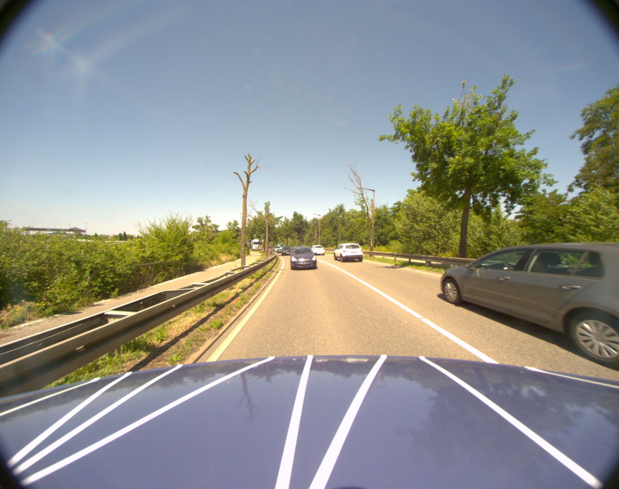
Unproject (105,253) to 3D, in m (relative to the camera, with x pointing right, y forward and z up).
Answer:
(-5.59, 5.93, -0.18)

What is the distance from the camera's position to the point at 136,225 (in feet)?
30.5

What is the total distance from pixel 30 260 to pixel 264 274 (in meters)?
7.31

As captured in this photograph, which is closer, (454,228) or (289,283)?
(289,283)

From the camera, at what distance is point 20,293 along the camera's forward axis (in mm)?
3996

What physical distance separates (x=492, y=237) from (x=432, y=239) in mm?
7623

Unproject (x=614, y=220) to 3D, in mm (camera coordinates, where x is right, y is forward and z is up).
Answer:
(15168, 10868, 1295)

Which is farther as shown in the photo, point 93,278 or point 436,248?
point 436,248

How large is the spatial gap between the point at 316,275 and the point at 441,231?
14983mm

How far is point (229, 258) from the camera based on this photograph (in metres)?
18.5

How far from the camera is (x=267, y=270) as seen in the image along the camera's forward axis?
13077 mm

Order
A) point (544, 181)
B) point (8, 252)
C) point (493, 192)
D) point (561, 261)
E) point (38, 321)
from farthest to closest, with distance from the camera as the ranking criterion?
1. point (493, 192)
2. point (544, 181)
3. point (8, 252)
4. point (38, 321)
5. point (561, 261)

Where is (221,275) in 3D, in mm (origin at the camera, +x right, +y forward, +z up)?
(-4607, 11244, -1453)

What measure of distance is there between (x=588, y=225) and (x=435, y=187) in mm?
7298

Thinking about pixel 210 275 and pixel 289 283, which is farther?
pixel 210 275

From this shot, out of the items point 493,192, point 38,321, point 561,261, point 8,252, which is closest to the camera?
point 561,261

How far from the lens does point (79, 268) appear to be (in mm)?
5128

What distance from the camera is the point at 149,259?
7.60 metres

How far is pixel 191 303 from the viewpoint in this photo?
366 cm

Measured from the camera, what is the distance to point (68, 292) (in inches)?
194

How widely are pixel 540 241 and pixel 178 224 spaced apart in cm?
2545

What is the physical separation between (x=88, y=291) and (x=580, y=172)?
27.2m

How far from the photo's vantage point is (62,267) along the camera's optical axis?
504 cm
